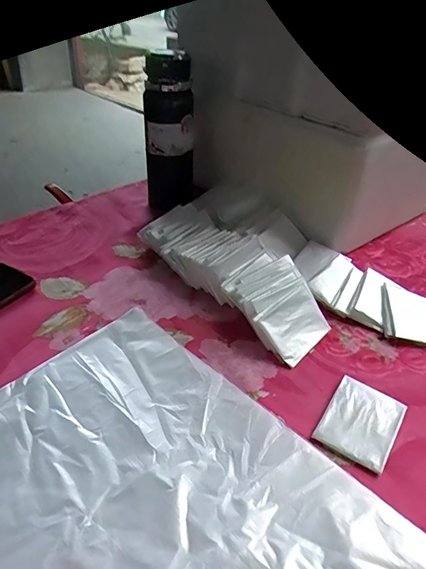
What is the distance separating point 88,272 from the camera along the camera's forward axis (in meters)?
0.570

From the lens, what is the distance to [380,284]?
53.8 cm

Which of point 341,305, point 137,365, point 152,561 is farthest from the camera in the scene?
point 341,305

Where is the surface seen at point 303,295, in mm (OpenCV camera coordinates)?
(103, 13, 490)

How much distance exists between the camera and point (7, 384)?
41.8 centimetres

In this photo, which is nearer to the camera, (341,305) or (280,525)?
(280,525)

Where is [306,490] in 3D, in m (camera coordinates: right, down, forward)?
(0.075, 0.165, 0.345)

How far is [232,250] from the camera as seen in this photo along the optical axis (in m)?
0.543

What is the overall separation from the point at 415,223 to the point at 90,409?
1.880 feet

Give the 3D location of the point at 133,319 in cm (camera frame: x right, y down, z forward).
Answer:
(-9.0, 4.0, 48.7)

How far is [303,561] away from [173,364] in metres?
0.207

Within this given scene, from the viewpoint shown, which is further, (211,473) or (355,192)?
(355,192)

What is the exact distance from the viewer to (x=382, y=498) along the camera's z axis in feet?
1.133

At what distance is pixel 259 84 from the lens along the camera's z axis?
0.594 metres

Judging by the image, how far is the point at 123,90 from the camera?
2.499m

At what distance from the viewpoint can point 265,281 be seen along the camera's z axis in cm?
50.5

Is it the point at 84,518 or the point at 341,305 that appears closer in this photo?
the point at 84,518

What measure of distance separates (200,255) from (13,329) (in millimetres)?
233

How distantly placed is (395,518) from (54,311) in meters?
0.406

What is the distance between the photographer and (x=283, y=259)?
0.530 metres

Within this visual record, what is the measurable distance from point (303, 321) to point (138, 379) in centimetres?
19.2

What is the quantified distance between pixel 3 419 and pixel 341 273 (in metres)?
0.415

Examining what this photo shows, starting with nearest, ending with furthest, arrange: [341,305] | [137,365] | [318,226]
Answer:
[137,365] → [341,305] → [318,226]
